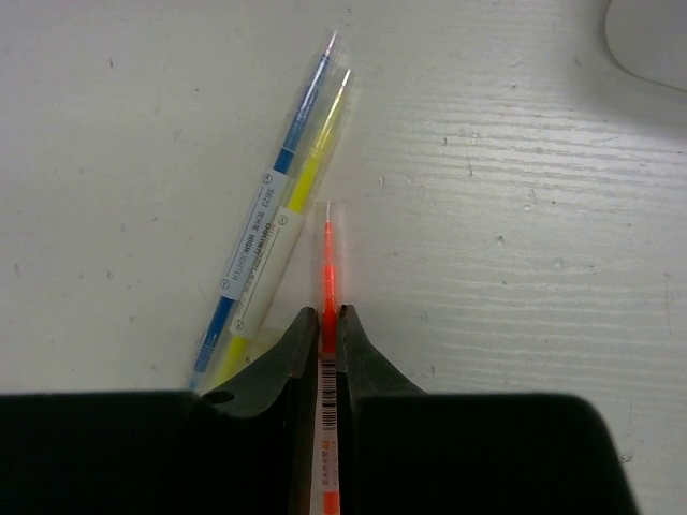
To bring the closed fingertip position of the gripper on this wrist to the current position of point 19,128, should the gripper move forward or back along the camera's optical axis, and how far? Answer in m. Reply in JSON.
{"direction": "forward", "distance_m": 0.022}

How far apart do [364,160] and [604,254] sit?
8.4 centimetres

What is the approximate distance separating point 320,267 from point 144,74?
4.00 inches

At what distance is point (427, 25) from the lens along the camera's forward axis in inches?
5.68

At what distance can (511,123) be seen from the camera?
140 millimetres

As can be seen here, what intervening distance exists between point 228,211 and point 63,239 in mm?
71

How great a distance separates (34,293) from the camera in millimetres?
170

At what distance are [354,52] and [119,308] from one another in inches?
5.12

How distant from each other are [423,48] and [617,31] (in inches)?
2.31

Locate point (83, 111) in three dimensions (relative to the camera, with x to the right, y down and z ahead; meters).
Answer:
(-0.104, -0.059, 0.166)

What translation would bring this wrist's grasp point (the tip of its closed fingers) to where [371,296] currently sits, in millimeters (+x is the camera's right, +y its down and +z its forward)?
(14, -7, -2)

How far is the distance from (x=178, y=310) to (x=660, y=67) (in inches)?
6.97

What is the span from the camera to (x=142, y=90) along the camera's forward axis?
162mm

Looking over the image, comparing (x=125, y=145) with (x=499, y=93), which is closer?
(x=499, y=93)

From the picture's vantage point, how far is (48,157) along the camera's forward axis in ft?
0.55

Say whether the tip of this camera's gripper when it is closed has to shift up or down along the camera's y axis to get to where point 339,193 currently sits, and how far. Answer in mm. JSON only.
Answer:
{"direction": "up", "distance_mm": 43}

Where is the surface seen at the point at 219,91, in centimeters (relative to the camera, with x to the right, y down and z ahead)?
(-4.7, -6.3, 15.7)

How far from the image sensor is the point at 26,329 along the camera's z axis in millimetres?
170

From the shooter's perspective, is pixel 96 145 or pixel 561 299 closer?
pixel 561 299

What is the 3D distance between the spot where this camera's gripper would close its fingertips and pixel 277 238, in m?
0.03

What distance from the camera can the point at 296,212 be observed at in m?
0.15

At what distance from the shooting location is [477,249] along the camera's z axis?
5.57 inches

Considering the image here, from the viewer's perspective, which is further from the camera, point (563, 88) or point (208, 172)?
point (208, 172)

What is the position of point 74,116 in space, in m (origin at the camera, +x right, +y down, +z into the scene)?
(-0.108, -0.057, 0.167)

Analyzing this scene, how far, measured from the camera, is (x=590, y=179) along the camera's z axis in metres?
0.14
